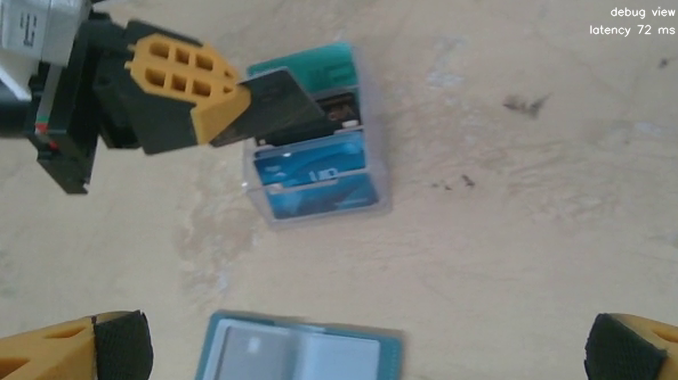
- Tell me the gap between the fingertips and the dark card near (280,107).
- The gap is 0.203 m.
